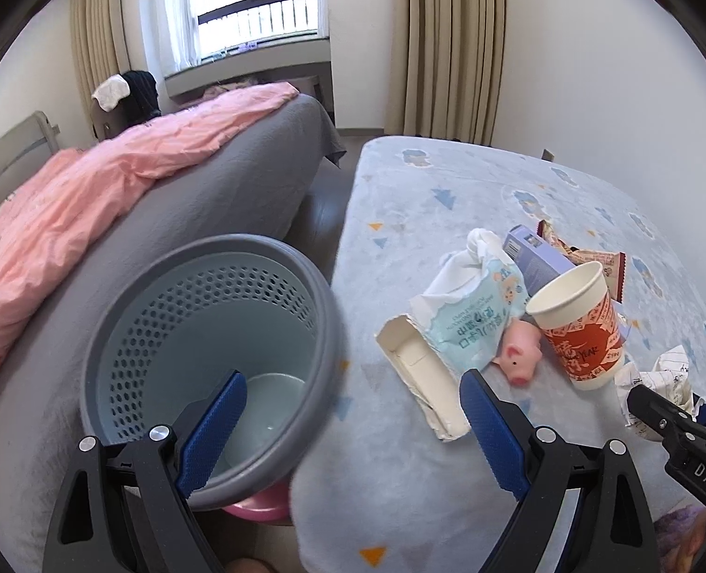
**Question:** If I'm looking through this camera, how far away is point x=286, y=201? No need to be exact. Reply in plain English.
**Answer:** The camera is 27 inches from point x=286, y=201.

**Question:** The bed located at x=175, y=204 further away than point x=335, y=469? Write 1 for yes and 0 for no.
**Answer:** 1

